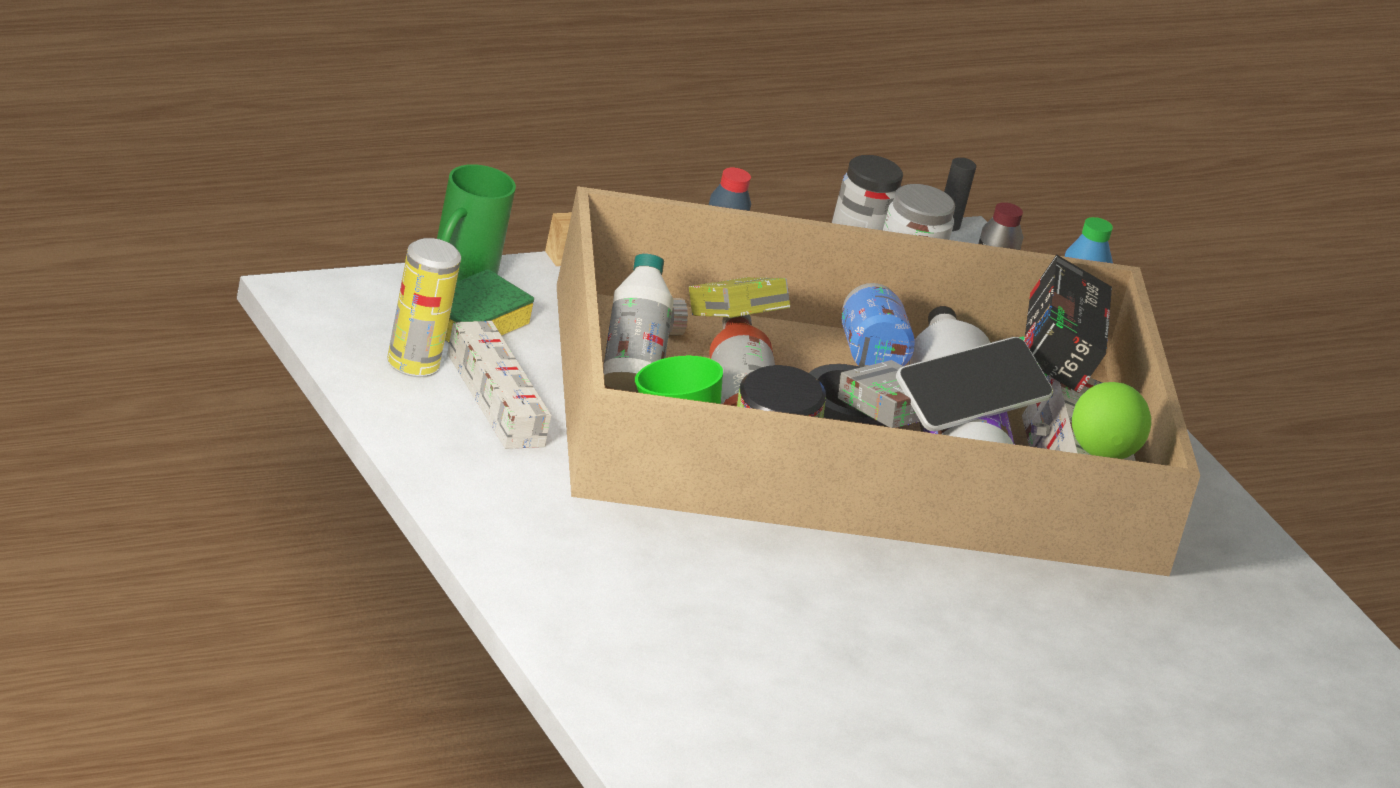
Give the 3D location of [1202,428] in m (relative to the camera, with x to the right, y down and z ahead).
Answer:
(0.682, 0.047, 5.996)

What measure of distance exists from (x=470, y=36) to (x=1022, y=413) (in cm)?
216.5

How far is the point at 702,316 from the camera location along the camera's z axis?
4601 mm

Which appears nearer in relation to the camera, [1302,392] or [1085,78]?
[1302,392]

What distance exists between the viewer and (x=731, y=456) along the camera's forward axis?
13.944 feet

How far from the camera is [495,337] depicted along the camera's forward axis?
4412 mm

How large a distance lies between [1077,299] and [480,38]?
2201mm

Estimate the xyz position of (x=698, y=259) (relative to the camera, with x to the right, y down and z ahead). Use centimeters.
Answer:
(-0.2, -13.9, 458.3)

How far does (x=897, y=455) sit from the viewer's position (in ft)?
13.981

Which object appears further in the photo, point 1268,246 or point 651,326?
point 1268,246

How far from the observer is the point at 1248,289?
6361mm

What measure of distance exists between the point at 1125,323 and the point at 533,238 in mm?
1607

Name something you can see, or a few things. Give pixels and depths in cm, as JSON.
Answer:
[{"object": "box", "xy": [739, 297], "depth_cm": 443.9}]

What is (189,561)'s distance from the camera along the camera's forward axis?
524.9 cm

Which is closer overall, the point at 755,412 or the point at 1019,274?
the point at 755,412

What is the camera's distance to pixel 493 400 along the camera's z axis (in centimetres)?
433.3

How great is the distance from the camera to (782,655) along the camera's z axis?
4105 mm

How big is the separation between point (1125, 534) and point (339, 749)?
109.2 centimetres
